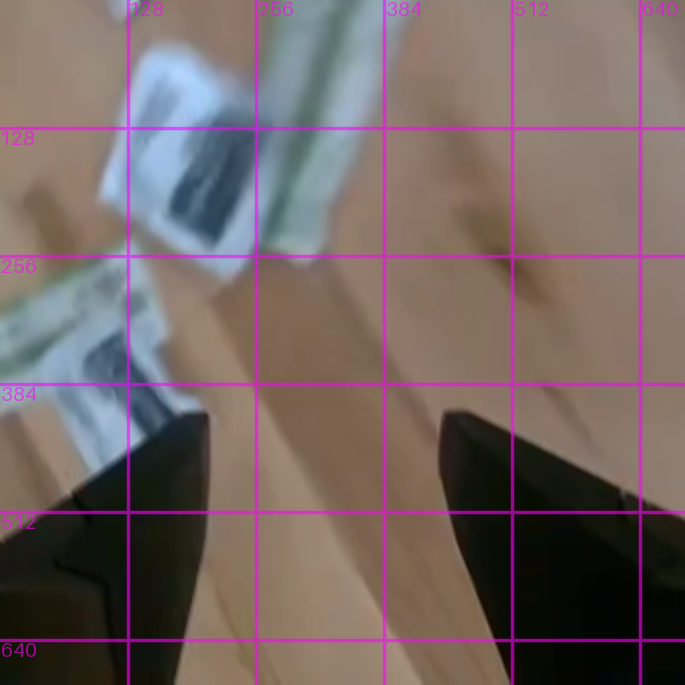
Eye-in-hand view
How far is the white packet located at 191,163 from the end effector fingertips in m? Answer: about 0.106 meters
